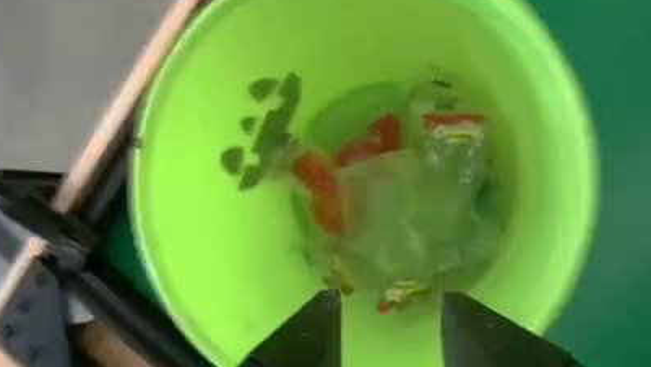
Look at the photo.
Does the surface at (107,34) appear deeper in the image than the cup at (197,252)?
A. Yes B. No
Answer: A.
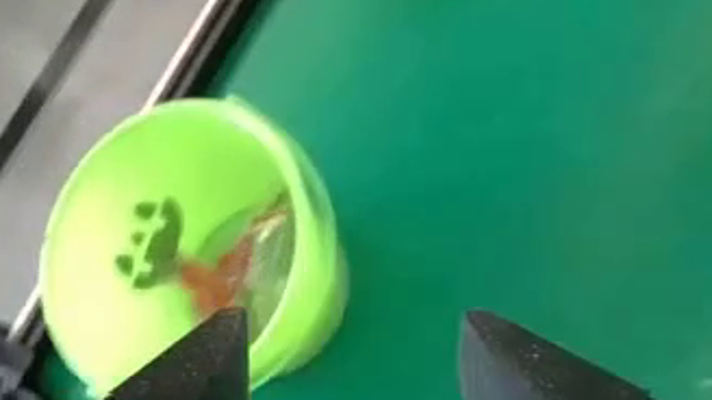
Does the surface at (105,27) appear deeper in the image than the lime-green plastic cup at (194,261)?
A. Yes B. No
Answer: A.
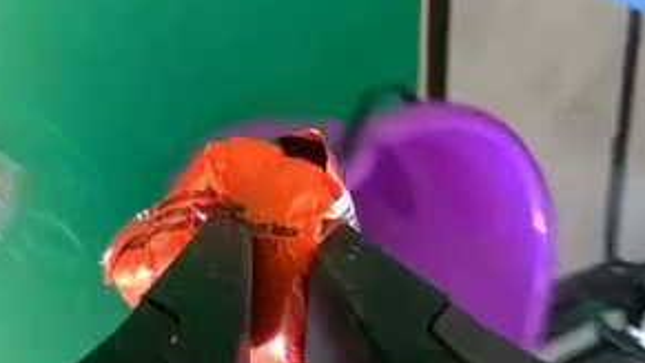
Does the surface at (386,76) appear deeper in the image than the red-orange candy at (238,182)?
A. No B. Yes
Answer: B.
